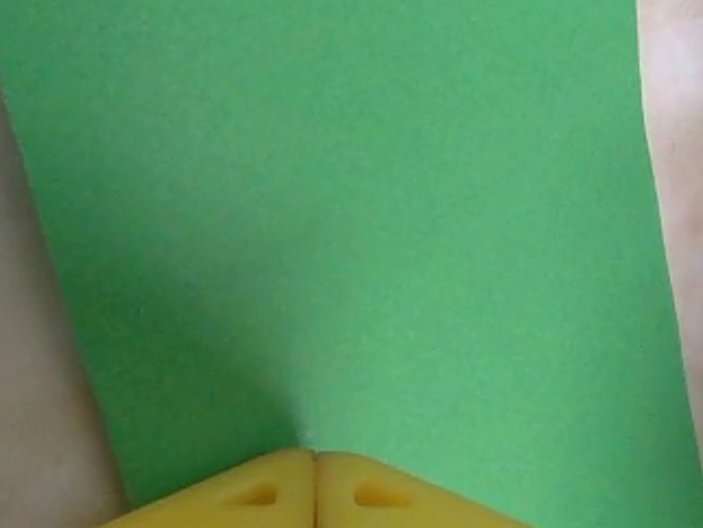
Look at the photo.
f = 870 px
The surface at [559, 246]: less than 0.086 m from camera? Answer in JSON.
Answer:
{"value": false}
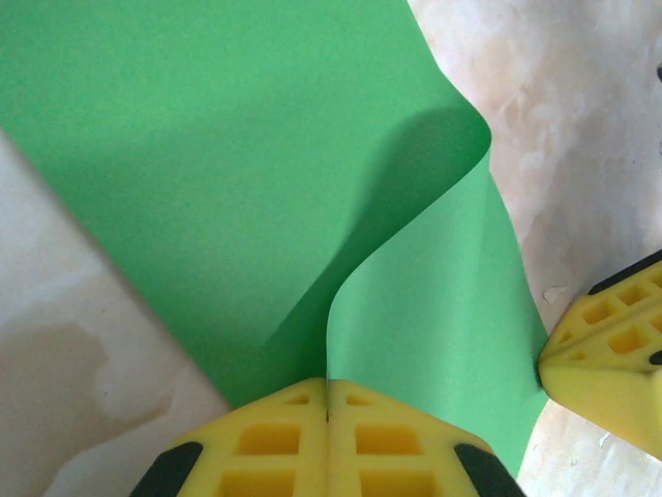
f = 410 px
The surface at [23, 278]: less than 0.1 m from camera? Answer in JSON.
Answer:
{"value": true}
